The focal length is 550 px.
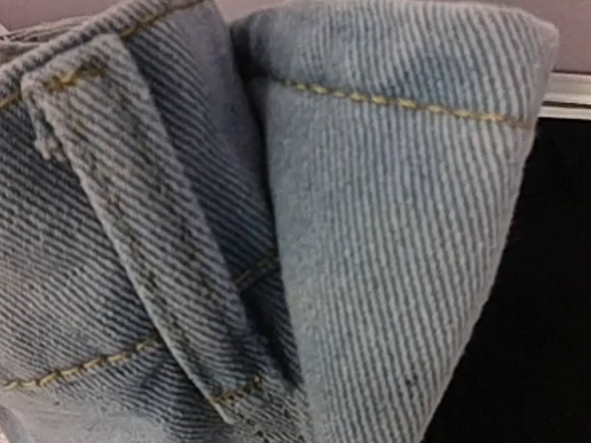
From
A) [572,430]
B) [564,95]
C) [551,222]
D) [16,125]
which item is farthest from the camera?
[564,95]

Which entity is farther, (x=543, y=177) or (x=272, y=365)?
(x=543, y=177)

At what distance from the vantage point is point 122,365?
80 mm

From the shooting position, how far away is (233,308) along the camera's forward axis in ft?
0.251

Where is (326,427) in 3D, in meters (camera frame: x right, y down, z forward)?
(0.004, 0.030, 0.076)

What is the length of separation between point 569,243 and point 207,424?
7.57 inches

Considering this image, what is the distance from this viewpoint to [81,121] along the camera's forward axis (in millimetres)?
62

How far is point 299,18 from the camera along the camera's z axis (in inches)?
2.95

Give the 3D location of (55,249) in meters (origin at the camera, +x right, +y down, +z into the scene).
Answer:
(-0.034, 0.004, 0.072)

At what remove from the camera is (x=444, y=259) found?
6.8 cm

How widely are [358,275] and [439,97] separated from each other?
2.5cm

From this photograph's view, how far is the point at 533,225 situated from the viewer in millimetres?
236

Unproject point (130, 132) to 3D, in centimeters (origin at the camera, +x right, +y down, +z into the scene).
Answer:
(-2.0, -1.1, 6.5)

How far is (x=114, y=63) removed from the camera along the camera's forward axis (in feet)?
0.206

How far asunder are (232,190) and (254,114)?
15mm

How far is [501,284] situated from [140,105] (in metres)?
0.206

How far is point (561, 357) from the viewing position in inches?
8.01

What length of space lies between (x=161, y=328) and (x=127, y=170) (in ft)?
0.075

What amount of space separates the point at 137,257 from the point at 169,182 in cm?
1.1

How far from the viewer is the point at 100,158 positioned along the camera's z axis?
64mm

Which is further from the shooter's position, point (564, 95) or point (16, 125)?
point (564, 95)

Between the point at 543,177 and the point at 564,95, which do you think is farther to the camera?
the point at 564,95

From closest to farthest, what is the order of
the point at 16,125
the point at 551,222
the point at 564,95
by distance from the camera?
the point at 16,125 → the point at 551,222 → the point at 564,95
